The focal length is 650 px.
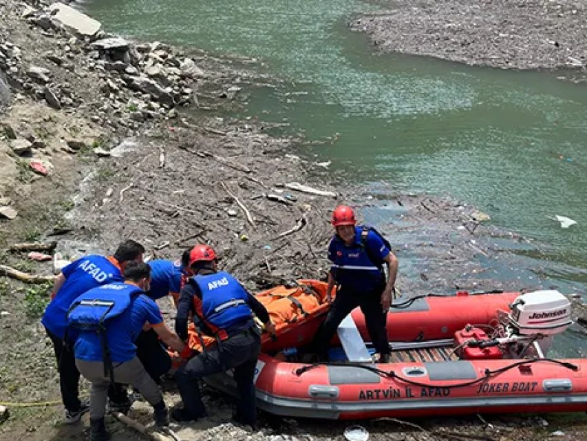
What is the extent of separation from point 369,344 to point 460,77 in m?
13.4

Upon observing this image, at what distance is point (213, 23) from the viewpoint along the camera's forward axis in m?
23.8

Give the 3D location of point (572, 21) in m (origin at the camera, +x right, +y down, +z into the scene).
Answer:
(9.78, -6.96, 23.39)

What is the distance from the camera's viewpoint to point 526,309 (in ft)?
22.6

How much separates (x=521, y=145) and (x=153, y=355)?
11009 millimetres

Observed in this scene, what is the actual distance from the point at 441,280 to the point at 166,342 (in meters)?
5.18

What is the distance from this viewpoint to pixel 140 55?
53.2 ft

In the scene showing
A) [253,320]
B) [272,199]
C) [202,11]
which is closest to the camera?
[253,320]

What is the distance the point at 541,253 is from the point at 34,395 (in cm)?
748

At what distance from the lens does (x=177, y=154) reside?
40.5ft

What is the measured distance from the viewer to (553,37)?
72.2 ft

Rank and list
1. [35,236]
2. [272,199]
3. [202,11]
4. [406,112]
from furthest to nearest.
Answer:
[202,11] > [406,112] > [272,199] > [35,236]

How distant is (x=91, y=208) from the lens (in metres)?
10.1

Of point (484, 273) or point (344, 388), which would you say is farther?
point (484, 273)

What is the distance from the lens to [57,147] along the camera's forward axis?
11519 millimetres

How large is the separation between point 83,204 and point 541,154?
9.24 meters

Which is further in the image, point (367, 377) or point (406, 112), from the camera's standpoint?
point (406, 112)

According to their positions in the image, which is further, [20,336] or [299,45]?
[299,45]

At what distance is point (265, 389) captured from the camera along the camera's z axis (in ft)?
19.6

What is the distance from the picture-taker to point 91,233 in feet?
30.4

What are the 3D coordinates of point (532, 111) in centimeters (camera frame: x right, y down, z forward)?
(586, -268, 1636)

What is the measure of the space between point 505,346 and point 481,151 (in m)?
7.55

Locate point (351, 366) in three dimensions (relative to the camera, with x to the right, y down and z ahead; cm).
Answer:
(55, 141, 632)
